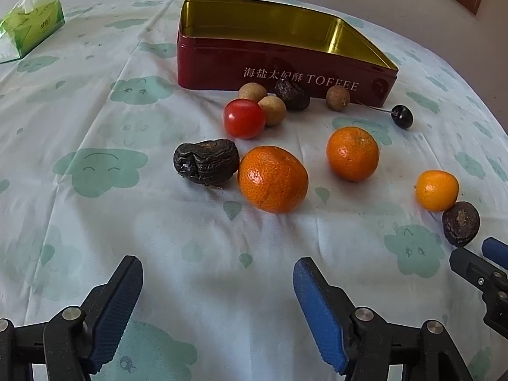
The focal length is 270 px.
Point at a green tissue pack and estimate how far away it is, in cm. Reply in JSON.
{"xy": [37, 15], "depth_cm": 27.5}
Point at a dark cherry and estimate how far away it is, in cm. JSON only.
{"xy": [401, 115], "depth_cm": 22.5}
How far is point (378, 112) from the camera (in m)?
0.247
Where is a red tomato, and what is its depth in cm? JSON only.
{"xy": [243, 116], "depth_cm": 17.9}
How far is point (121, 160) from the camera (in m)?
0.175
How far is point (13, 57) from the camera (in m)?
0.272
